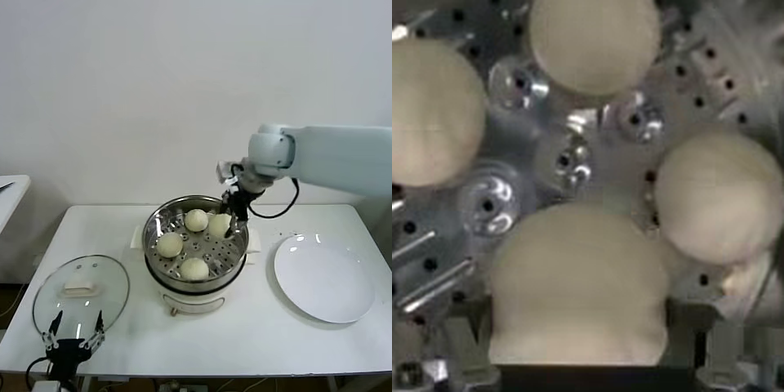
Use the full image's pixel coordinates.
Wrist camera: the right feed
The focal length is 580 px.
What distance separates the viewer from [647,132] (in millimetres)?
340

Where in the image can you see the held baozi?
(579, 285)

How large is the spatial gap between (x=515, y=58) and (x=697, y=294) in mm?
171

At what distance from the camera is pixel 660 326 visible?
0.24m

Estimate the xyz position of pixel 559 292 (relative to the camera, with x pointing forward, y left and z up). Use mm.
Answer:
(231, 12, -38)

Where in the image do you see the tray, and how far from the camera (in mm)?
(494, 211), 314 mm

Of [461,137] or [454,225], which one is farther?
[454,225]

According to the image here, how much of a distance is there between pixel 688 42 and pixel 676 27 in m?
0.01

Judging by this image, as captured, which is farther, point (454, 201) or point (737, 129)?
point (737, 129)

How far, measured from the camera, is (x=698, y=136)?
0.33 meters

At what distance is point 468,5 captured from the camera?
328 mm

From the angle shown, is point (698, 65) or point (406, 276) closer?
point (406, 276)

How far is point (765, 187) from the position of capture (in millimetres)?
305

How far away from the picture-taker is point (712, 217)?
0.30m

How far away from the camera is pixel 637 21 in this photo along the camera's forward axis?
0.31 m

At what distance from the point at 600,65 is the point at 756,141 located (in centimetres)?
11.2

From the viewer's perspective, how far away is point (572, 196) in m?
0.33

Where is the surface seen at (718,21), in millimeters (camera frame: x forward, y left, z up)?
(354, -79, 107)

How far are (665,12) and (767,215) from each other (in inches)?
5.46
